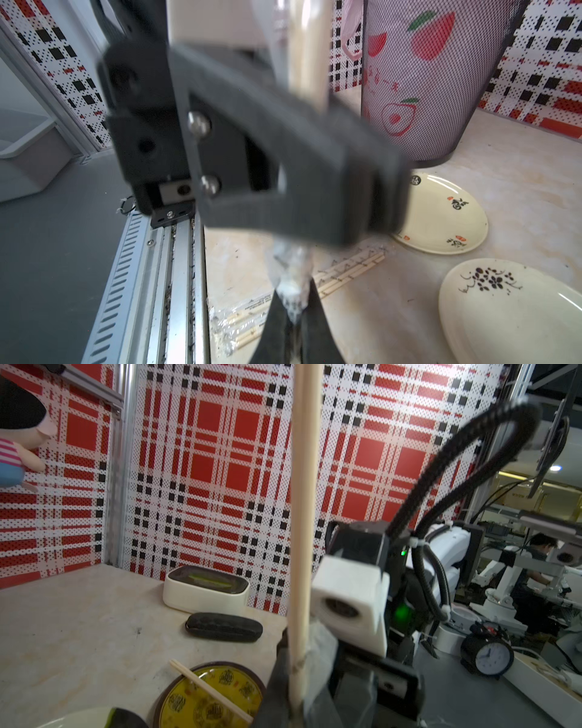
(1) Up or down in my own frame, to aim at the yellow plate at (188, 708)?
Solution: Down
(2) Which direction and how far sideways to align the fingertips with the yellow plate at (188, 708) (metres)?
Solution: Left: 0.148 m
